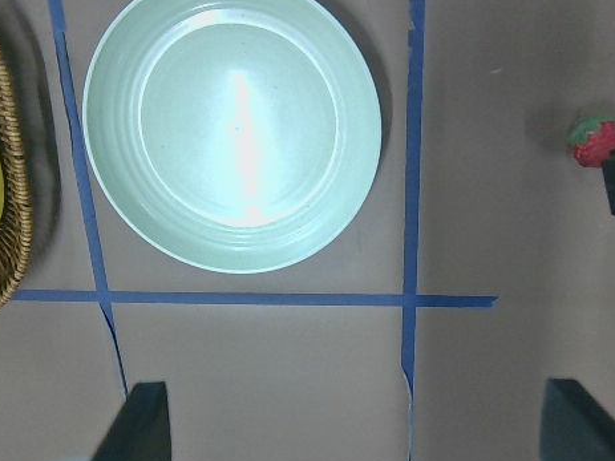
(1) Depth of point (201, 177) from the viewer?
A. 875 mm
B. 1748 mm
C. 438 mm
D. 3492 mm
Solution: C
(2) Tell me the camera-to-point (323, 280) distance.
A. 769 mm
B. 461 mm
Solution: B
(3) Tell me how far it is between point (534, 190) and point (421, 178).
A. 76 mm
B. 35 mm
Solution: A
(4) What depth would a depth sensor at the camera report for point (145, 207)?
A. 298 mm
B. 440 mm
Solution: B
